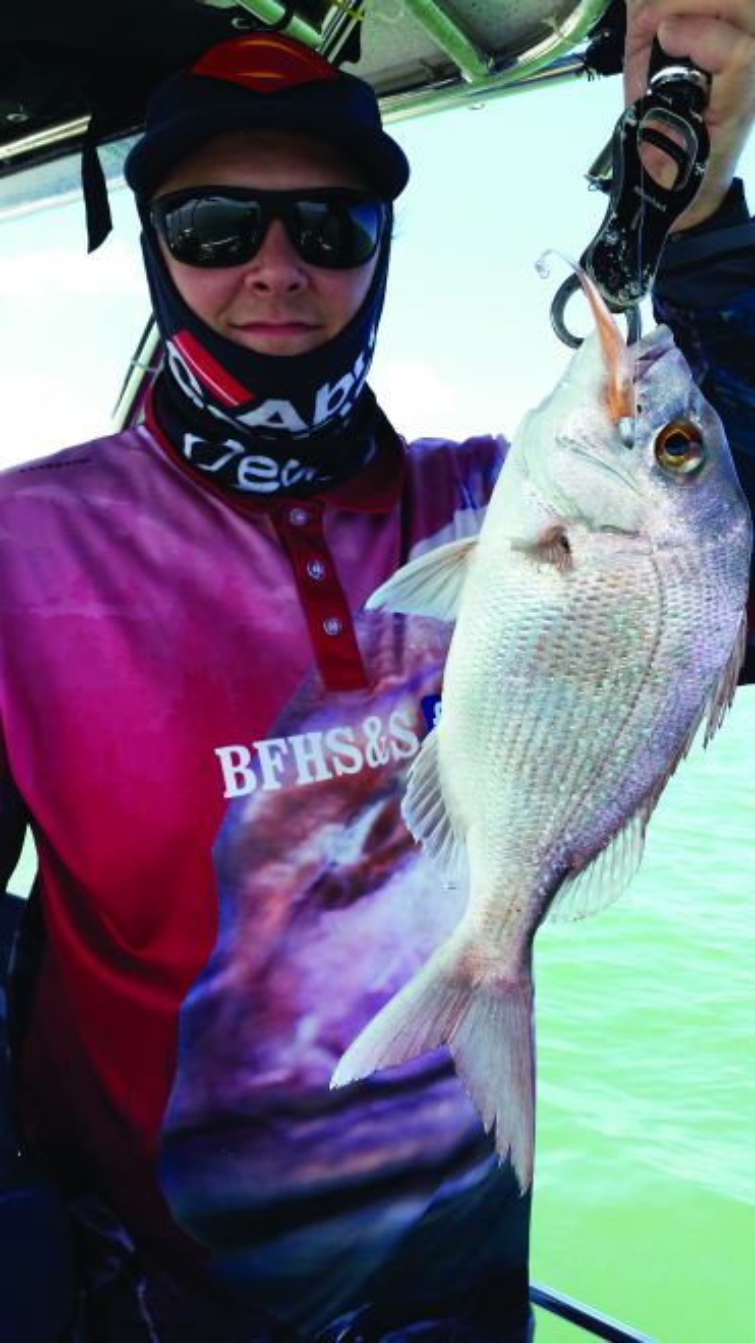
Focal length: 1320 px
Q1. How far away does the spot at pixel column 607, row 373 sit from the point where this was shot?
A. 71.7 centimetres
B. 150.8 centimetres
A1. A. 71.7 centimetres

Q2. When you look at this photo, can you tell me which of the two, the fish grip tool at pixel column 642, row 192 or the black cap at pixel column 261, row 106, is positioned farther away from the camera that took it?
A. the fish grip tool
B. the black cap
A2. B. the black cap

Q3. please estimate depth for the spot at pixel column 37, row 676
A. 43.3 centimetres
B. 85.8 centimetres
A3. B. 85.8 centimetres

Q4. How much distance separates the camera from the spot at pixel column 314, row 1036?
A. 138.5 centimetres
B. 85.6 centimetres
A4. B. 85.6 centimetres

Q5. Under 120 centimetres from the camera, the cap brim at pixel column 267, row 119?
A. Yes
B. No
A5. A. Yes

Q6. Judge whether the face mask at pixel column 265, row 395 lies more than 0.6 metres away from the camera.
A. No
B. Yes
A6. B. Yes

